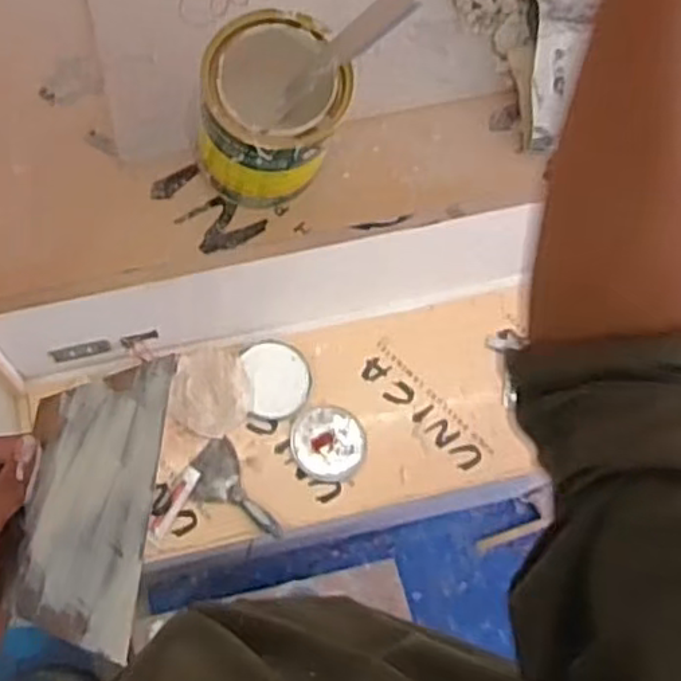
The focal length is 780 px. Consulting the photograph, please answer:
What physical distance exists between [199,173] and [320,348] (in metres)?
1.133

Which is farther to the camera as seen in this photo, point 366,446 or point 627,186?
point 366,446

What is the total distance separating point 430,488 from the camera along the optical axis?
1.703 m

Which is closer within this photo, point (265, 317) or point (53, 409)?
point (53, 409)

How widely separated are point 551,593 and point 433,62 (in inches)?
19.36

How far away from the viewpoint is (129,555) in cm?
37.3

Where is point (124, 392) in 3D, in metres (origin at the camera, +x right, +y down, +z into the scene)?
(-0.117, 0.028, 0.412)

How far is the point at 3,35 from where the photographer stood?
63.9 centimetres

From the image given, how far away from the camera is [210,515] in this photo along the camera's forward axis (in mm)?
1607

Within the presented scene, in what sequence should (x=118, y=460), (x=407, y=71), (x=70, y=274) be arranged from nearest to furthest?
(x=118, y=460) < (x=70, y=274) < (x=407, y=71)

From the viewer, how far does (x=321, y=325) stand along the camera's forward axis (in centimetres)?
176.2

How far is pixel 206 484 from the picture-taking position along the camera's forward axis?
1639 millimetres

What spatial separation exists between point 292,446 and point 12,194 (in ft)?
3.738

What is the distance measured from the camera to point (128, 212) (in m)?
0.623

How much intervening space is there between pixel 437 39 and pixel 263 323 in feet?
3.586

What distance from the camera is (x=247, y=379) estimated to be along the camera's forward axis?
1710mm

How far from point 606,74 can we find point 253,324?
1442 mm

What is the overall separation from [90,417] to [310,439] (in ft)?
4.244

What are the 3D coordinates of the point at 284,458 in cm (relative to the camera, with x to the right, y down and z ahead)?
(-12.5, 24.5, 167.4)

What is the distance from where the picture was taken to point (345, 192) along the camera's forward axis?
66.0cm

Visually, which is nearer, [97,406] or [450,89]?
[97,406]

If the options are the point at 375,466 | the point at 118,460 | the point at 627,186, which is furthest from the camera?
the point at 375,466

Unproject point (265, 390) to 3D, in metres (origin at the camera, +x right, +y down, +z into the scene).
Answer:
(-0.168, 0.106, 1.710)
